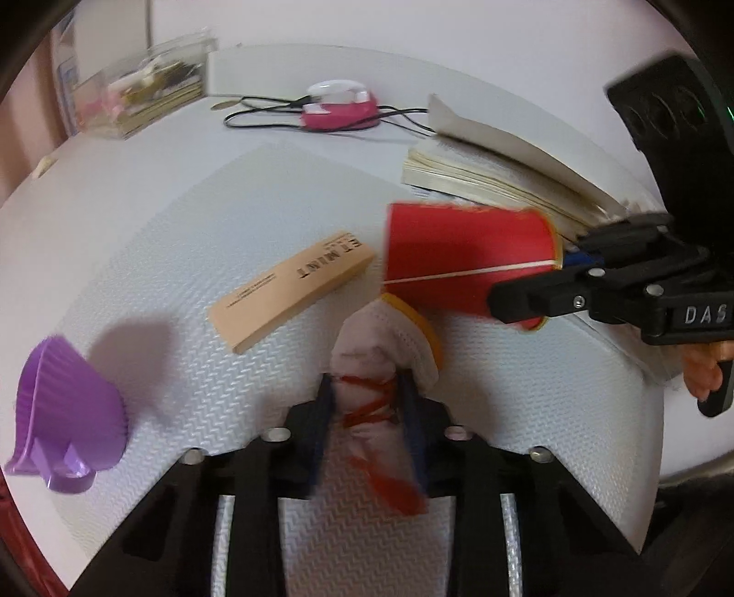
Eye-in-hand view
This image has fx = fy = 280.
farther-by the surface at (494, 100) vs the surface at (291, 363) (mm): 93
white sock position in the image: (380, 348)
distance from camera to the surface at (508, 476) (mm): 63
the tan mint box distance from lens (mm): 134
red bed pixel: no red bed in this image
